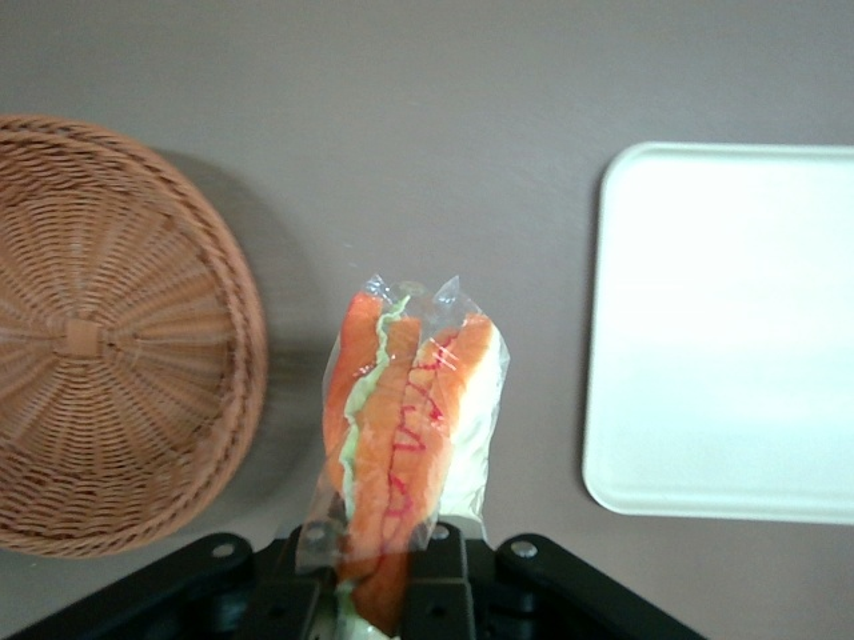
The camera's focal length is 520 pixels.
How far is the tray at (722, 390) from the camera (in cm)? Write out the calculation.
Actual size ≈ 26.9 cm
Opposite edges: (717, 516), (726, 145)
Size in pixels = √((726 - 717)² + (516 - 145)²) = 371 px
Depth = focal length · actual size / size in pixels = 520 · 26.9 / 371 = 37.7 cm
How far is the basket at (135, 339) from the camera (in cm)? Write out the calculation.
Actual size ≈ 26.6 cm
Opposite edges: (133, 140), (133, 547)
Size in pixels = 547 - 140 = 407 px
Depth = focal length · actual size / size in pixels = 520 · 26.6 / 407 = 34.0 cm
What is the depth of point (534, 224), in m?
0.370
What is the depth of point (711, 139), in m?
0.358
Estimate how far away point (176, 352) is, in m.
0.370
